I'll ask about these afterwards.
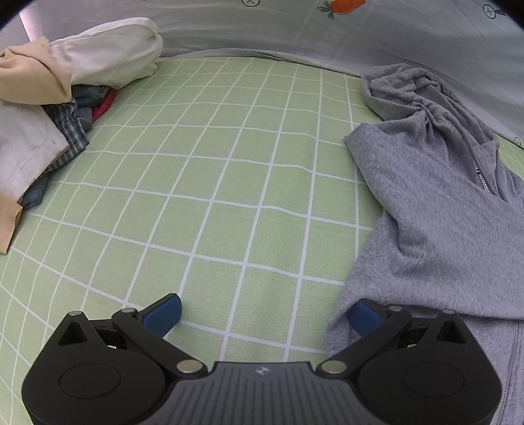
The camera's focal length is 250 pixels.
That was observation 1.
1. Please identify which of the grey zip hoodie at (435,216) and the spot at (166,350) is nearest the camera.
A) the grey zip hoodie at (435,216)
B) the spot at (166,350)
B) the spot at (166,350)
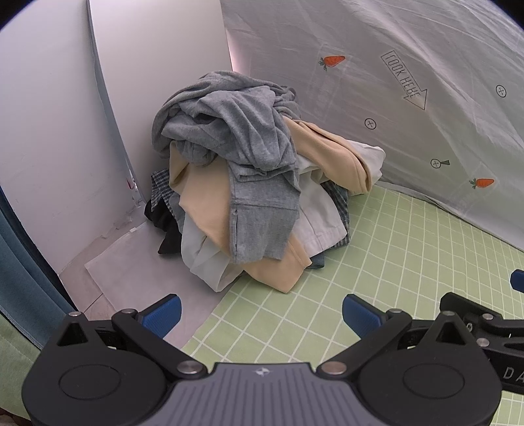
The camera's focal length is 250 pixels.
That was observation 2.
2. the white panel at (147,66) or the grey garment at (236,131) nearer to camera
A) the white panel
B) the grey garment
B) the grey garment
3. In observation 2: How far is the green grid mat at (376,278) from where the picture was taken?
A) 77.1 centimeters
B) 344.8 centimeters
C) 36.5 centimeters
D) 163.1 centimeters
C) 36.5 centimeters
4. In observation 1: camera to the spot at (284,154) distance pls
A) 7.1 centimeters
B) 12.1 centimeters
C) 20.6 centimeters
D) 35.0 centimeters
C) 20.6 centimeters
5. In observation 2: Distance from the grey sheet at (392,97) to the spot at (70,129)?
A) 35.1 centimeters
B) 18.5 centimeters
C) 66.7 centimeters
C) 66.7 centimeters
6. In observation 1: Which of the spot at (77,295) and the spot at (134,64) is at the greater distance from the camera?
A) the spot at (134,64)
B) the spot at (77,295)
A) the spot at (134,64)
